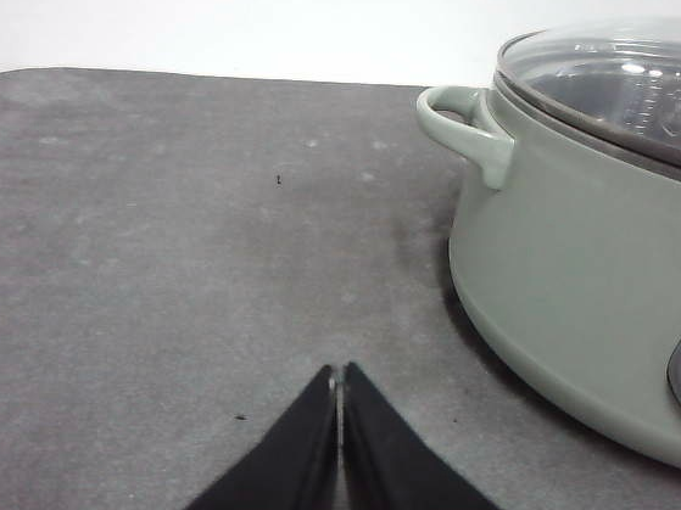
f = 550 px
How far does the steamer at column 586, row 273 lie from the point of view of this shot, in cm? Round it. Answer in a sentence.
The depth is 21 centimetres.
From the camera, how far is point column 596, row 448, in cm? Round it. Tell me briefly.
Around 26 centimetres.
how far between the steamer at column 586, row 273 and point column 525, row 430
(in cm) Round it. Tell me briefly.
Around 9 centimetres, point to point.
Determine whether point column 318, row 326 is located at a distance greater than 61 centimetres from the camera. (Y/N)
N
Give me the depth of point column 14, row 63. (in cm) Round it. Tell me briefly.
Roughly 69 centimetres.
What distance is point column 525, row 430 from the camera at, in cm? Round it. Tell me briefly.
Around 26 centimetres.
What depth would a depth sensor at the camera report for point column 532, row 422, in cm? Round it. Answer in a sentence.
Point column 532, row 422 sits about 27 centimetres away.
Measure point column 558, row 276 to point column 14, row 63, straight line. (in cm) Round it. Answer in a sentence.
I'd say 72 centimetres.
